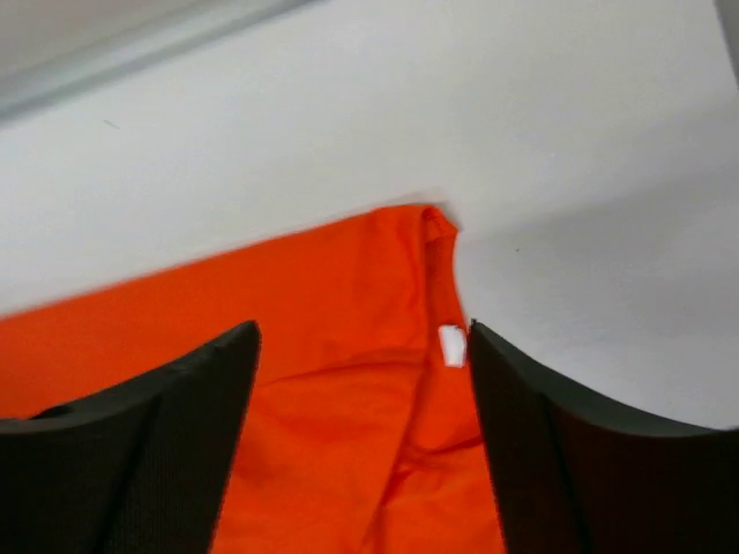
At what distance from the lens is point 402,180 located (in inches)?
12.73

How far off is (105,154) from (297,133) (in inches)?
6.52

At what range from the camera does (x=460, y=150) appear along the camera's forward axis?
0.316 meters

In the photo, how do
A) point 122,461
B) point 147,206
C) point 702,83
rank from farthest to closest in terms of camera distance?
point 147,206, point 702,83, point 122,461

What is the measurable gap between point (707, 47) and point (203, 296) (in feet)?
1.263

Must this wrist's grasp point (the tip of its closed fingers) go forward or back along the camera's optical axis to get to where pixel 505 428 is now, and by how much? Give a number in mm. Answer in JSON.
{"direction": "back", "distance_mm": 42}

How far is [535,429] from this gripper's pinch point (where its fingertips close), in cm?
7.3

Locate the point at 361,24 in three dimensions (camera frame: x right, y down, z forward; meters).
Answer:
(-0.013, -0.180, 0.326)

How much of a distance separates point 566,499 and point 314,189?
291mm

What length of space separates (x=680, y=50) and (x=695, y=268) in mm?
141

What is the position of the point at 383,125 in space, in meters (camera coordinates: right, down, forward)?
(0.003, -0.106, 0.325)

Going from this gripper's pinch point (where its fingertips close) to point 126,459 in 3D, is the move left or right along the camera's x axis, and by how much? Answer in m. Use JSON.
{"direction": "left", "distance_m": 0.036}

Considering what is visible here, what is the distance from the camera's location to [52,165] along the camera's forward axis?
0.376 metres

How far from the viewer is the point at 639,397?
11.73 inches

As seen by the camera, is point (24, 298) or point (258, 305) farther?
point (24, 298)

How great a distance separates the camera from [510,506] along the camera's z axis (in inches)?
4.05

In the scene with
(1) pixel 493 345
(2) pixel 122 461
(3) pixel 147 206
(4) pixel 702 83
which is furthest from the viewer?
(3) pixel 147 206

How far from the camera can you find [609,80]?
29.7 centimetres

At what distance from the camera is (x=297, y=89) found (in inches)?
13.21

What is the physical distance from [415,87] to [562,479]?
0.975 feet

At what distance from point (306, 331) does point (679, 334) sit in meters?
0.252

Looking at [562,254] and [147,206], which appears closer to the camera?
[562,254]

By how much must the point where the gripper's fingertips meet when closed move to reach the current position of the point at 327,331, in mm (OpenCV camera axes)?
(-32, 23, 179)

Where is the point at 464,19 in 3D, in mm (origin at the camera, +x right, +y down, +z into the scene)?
(59, -177, 313)

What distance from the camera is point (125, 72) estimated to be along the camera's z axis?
1.186ft

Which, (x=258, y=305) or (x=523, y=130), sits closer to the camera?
(x=523, y=130)

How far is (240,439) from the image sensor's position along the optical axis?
1.101 ft
